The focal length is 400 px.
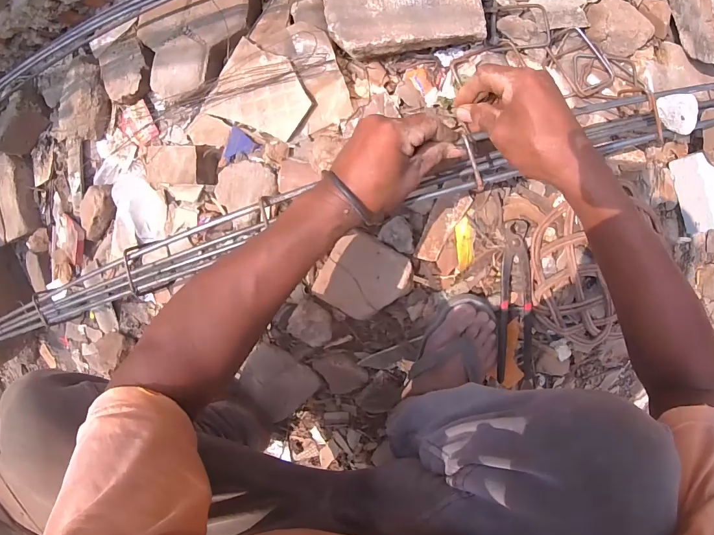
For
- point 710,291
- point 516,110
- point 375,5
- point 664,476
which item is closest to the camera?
point 664,476

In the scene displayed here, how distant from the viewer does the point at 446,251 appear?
20.34 inches

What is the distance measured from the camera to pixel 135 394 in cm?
23.5

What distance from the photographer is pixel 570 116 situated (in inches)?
9.79

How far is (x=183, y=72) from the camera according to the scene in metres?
0.461

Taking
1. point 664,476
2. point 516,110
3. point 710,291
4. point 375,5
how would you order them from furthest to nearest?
point 710,291 → point 375,5 → point 516,110 → point 664,476

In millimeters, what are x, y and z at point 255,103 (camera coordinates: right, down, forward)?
(-138, -218, 489)

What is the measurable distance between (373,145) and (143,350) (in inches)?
9.35

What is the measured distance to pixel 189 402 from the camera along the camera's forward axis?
0.267m

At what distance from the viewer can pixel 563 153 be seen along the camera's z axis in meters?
0.248

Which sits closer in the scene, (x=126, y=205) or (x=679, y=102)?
(x=679, y=102)

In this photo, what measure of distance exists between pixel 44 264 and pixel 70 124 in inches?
12.24

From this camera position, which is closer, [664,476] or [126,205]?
[664,476]

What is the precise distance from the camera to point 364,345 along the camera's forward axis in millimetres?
580

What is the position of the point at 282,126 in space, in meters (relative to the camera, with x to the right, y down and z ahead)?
(-0.099, -0.185, 0.494)

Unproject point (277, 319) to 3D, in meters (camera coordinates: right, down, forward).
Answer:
(-0.117, 0.077, 0.576)

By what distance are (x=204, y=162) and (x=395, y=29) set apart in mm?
317

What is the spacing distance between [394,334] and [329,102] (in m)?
0.331

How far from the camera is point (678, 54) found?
14.25 inches

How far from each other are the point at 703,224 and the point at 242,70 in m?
0.674

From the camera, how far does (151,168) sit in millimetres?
522

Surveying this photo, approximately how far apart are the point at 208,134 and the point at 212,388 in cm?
38.7
